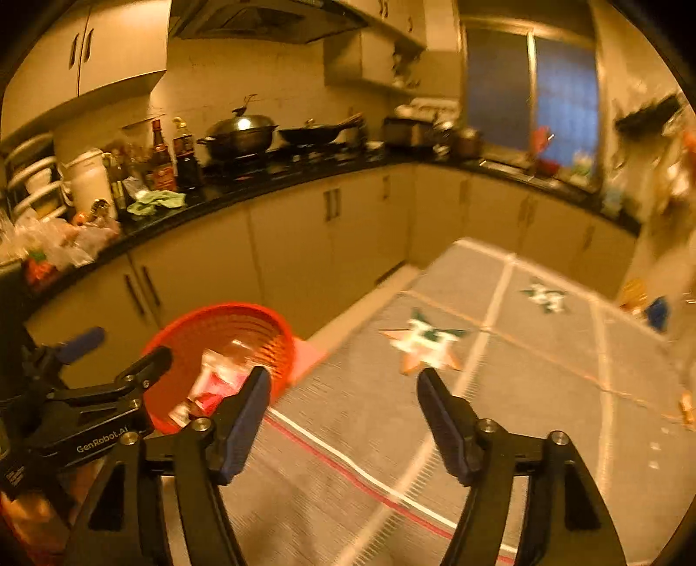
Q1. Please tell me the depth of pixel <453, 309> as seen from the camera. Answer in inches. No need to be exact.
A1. 14 in

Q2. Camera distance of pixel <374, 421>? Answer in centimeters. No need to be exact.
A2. 22 cm

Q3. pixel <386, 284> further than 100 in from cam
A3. no

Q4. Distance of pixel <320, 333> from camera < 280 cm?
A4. yes

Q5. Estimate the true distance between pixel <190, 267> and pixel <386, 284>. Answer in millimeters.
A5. 1231 mm

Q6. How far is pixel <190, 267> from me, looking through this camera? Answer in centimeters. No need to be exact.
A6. 68 cm

